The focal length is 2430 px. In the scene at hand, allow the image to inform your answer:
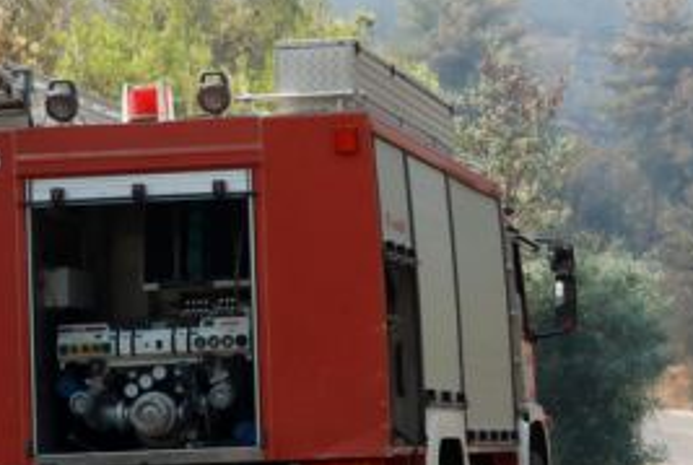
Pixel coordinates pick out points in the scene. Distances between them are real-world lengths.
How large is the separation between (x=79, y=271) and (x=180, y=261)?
0.52 metres

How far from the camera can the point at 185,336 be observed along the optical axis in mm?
12161

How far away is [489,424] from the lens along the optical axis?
14117 millimetres

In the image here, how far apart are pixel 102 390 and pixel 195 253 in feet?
2.98

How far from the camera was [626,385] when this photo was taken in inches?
1478

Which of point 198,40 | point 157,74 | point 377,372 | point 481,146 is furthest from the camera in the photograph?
point 481,146

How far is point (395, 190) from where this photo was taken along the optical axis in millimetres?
12291

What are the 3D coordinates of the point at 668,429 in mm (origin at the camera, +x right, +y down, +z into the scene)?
(9325, 5711, 70023)

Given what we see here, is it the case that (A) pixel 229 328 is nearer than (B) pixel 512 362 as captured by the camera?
Yes

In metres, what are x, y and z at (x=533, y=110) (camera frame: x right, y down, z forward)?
(5.48, -3.58, 71.30)

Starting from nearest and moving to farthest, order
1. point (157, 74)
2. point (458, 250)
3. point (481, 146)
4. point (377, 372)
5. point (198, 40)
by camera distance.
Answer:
point (377, 372) → point (458, 250) → point (157, 74) → point (198, 40) → point (481, 146)

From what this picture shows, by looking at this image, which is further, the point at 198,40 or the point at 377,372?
the point at 198,40

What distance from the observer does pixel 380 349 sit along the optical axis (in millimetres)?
11591

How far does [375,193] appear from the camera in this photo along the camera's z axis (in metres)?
11.8

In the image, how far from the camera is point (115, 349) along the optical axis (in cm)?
1216

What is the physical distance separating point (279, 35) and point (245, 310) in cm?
2662

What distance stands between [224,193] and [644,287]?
89.4 ft

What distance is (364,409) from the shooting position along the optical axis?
11.6 metres

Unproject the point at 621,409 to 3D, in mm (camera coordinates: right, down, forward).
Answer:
(4276, 2741, 37597)

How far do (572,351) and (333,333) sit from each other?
1032 inches

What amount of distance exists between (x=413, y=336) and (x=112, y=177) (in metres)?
1.75

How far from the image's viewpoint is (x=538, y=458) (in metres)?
15.8

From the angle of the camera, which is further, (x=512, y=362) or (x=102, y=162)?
(x=512, y=362)
